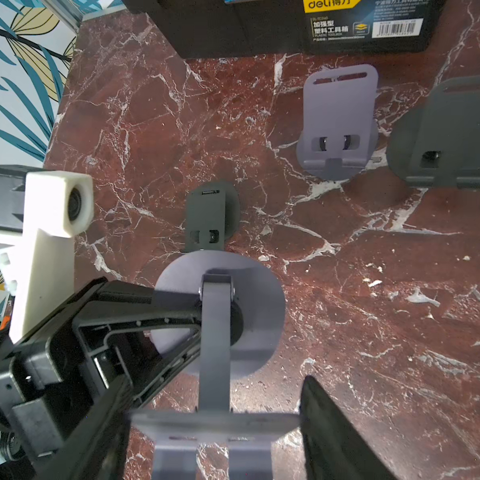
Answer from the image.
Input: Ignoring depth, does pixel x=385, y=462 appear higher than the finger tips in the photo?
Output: no
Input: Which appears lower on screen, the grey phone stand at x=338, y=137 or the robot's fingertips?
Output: the robot's fingertips
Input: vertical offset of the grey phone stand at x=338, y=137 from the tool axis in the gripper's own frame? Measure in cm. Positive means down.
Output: -5.2
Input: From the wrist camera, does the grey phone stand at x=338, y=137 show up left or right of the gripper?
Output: right
